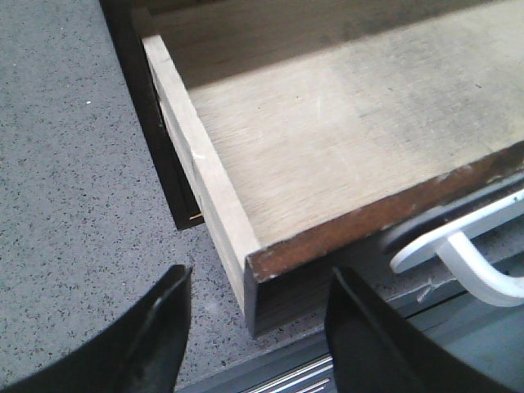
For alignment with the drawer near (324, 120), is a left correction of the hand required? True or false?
false
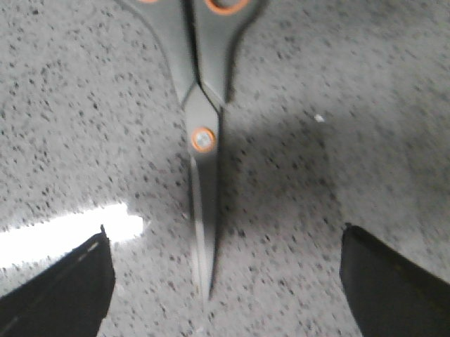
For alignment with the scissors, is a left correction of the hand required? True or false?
true
